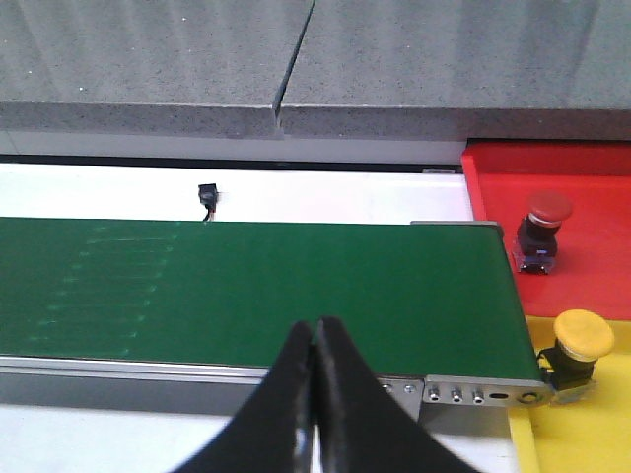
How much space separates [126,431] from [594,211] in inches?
19.84

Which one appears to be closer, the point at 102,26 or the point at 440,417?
the point at 440,417

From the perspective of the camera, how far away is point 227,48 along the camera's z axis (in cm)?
67.5

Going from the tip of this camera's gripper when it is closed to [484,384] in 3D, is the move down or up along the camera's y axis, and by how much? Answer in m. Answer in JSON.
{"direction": "down", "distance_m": 0.071}

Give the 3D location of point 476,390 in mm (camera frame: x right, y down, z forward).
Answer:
(107, 108, 320)

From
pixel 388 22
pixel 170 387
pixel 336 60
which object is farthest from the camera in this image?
pixel 388 22

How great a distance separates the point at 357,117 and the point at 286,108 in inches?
3.19

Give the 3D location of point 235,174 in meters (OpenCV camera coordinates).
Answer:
(-0.099, -0.064, 0.618)

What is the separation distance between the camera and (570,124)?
0.525 metres

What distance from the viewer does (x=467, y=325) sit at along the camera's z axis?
1.149 ft

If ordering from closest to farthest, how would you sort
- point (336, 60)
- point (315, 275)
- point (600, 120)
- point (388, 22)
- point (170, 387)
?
point (170, 387) → point (315, 275) → point (600, 120) → point (336, 60) → point (388, 22)

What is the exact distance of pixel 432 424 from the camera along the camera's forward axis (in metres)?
0.368

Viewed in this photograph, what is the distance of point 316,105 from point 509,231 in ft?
0.814

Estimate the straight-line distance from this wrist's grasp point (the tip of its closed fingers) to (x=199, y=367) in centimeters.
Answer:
24.5

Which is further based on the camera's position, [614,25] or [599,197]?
[614,25]

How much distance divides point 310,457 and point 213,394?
1.048 feet

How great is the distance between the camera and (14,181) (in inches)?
24.98

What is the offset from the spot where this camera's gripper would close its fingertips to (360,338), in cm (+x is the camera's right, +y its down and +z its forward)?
(3.1, 4.9, 23.0)

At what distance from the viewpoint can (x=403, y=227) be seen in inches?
16.86

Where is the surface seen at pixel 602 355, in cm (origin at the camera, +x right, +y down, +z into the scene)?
(19.1, 8.6, 32.3)

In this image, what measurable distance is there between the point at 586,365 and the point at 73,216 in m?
0.536

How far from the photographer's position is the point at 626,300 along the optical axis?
0.439 m

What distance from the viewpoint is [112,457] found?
36.4cm

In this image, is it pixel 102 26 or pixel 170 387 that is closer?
pixel 170 387

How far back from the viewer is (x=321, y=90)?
1.876 feet

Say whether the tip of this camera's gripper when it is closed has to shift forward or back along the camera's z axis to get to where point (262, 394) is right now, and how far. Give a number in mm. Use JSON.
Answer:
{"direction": "back", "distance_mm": 36}

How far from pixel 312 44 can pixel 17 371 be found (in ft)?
1.716
